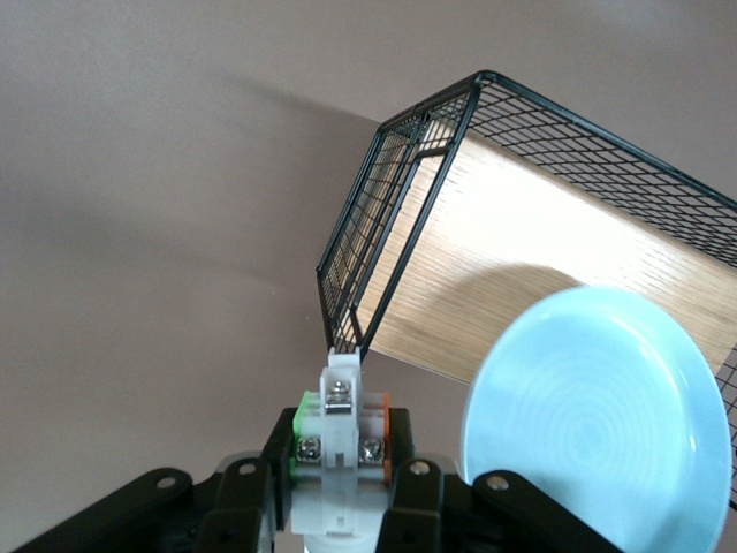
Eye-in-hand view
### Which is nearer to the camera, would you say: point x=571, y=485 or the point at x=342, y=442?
The point at x=342, y=442

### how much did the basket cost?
can't tell from the photo

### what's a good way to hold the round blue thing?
grip it gently by the rim and keep it steady so it doesn't slip or knock into anything.

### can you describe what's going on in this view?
a shiny light blue plate is at the lower right, in front of a black wire mesh basket with a light wood-look base. black gripper parts reach in from the bottom, with a white piece that has screws and bits of green and orange between them. the background is a plain greyish surface with soft shadows.

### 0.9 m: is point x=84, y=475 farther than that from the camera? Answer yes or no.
No

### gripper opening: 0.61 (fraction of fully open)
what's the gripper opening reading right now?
0.61 of fully open

